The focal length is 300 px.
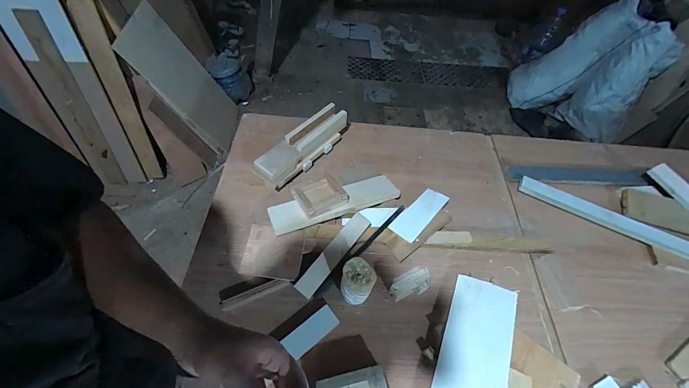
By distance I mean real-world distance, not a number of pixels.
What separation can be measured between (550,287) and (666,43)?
1.814m

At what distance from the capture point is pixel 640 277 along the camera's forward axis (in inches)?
28.06

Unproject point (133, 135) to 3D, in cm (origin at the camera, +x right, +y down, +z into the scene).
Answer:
(-109.5, -30.4, 155.1)

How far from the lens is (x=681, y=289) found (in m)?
0.704

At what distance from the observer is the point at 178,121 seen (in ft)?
5.273

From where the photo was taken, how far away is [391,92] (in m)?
2.234

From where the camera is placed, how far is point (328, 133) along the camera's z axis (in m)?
0.836

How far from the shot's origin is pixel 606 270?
0.716m

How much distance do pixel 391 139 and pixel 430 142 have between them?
0.398 feet

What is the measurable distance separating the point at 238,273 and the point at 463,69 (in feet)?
8.300

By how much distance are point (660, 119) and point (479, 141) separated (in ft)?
6.502

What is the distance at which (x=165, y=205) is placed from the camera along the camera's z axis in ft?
5.178

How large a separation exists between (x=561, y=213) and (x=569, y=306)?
9.67 inches

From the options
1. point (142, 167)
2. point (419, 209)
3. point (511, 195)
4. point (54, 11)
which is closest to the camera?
point (419, 209)

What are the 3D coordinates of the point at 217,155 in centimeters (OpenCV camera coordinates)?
(-76.4, -23.4, 179.9)

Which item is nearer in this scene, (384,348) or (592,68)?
(384,348)

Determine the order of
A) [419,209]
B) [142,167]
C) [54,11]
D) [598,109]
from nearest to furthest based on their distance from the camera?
1. [419,209]
2. [54,11]
3. [142,167]
4. [598,109]

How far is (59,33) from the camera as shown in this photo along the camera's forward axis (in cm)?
123.9

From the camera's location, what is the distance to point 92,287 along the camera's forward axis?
11.97 inches

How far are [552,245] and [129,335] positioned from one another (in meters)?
0.856

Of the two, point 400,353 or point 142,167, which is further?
point 142,167

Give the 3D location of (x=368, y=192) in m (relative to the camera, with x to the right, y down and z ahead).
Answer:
(0.061, -0.003, 0.768)
